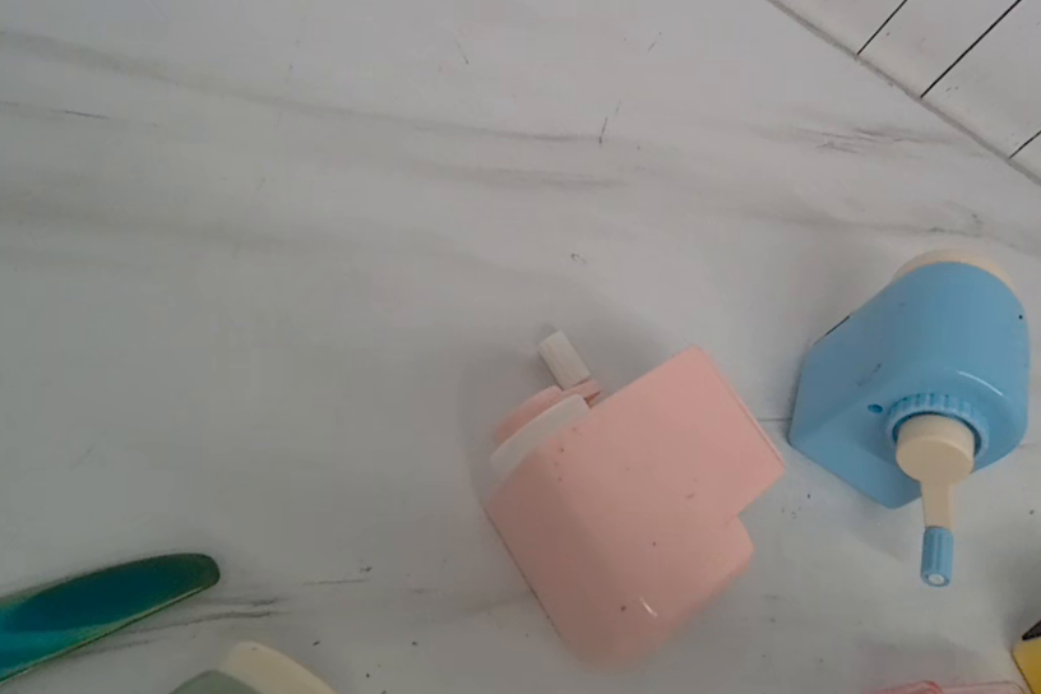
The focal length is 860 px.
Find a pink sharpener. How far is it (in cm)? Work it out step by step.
Pixel: (625, 479)
Edges: (511, 556), (736, 395)
Apparent size = √((736 − 511)² + (556 − 395)²) = 277 px
True size ≈ 8.5 cm
Distance = focal length × true size ÷ apparent size = 860 × 8.5 ÷ 277 = 26.4 cm
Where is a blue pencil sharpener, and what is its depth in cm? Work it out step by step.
Pixel: (914, 383)
Edges: (855, 488), (1025, 322)
Apparent size = √((1025 − 855)² + (488 − 322)²) = 238 px
True size ≈ 8.6 cm
Distance = focal length × true size ÷ apparent size = 860 × 8.6 ÷ 238 = 31.1 cm
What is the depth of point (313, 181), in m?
0.304
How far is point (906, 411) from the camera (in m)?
0.303
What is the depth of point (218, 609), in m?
0.234
